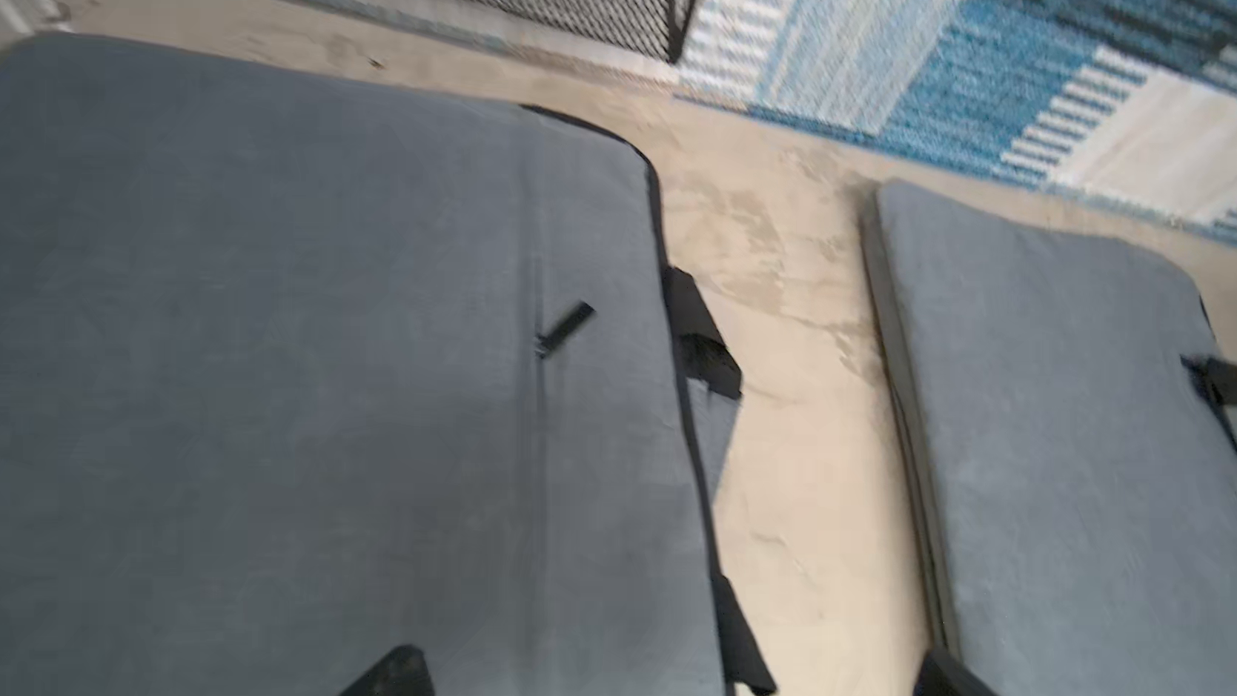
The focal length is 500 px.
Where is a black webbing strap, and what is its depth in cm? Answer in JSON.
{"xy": [710, 363], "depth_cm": 26.3}
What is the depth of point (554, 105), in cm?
34.5
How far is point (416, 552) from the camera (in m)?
0.17
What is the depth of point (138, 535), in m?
0.16
